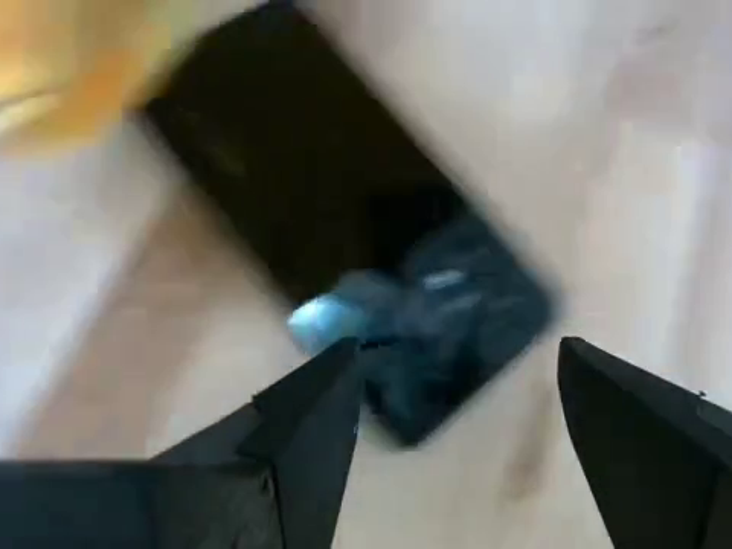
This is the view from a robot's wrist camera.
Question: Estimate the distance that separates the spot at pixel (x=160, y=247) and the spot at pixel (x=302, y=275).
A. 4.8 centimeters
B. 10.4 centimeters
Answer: A. 4.8 centimeters

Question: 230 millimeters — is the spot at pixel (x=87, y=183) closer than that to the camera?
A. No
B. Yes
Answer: B. Yes

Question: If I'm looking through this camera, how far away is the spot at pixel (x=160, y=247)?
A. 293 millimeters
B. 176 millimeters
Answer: B. 176 millimeters

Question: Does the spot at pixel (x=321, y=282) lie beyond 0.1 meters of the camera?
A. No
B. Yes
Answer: B. Yes

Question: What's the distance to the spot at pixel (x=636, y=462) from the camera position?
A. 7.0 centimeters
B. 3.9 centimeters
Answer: A. 7.0 centimeters

